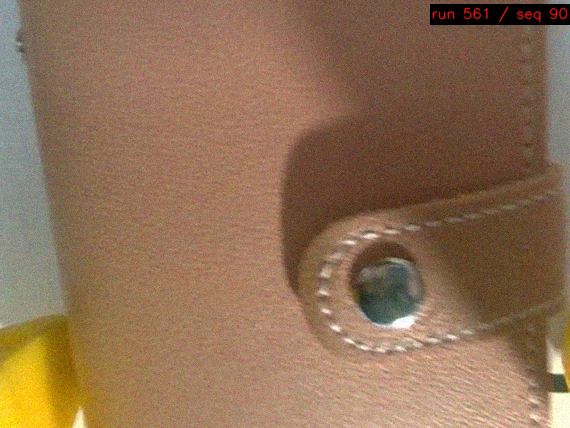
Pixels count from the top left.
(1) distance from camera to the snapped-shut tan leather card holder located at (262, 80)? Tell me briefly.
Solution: The depth is 65 mm.
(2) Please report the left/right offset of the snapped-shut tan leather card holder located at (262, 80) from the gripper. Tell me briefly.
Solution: About 8 mm left.
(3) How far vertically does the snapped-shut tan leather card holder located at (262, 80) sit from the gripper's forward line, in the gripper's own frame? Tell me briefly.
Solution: About 52 mm up.
